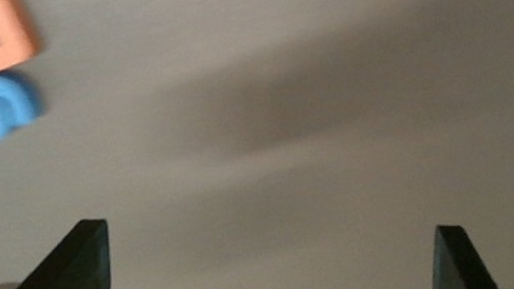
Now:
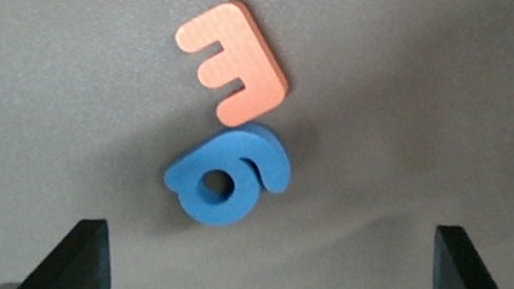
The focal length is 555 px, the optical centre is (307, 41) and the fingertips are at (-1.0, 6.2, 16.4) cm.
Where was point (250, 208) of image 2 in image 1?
[3, 135]
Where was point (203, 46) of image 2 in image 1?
out of view
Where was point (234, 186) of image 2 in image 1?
out of view
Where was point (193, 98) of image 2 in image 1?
out of view
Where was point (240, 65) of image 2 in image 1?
out of view
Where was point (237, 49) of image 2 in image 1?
out of view
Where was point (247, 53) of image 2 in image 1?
[1, 19]
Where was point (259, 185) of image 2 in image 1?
[9, 118]
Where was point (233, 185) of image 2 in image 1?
out of view
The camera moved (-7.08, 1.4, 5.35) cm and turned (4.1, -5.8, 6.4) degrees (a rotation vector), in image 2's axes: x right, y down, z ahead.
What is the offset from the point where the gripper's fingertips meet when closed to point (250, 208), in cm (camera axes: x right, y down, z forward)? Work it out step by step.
Same point in image 1: (3, 135)
Lens distortion: small
With the camera's turn undone = (3, 135) rotated by (-4.1, 5.8, -6.4) degrees = (82, 200)
Shift in x = 82 − 250 = -168 px
Pixels from centre = 82 − 307 = -225 px
Depth = (focal length × move right − pixels from centre × move ahead) ÷ shift = (555 × (-7.08) − (-225) × 5.35) ÷ (-168) = (-3929.4 − (-1203.75)) ÷ (-168) = -2725.65 ÷ (-168) = 16.2 cm
Right of the camera = (x − centre x) × depth ÷ focal length = (250 − 307) × 16.2 ÷ 555 = -1.7 cm
Down from the camera = (y − centre y) × depth ÷ focal length = (208 − 41) × 16.2 ÷ 555 = 4.9 cm
From the fingertips = (right, down, depth) − fingertips = (-1.7, 4.9, 16.2) − (-1.0, 6.2, 16.4) = (-0.7, -1.3, -0.2) cm
Would the fingertips close on that exact spot? maybe
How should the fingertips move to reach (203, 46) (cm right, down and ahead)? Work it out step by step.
Same point in image 1: out of view, so can't triangulate
Depth by eye ≈ 15.0 cm
Right of the camera = (x − centre x) × depth ÷ focal length = (203 − 307) × 15.0 ÷ 555 = -2.8 cm
Down from the camera = (y − centre y) × depth ÷ focal length = (46 − 41) × 15.0 ÷ 555 = 0.1 cm
From the fingertips = (right, down, depth) − fingertips = (-2.8, 0.1, 15.0) − (-1.0, 6.2, 16.4) = (-1.8, -6.1, -1.4) cm
Would the fingertips close on that exact spot? no
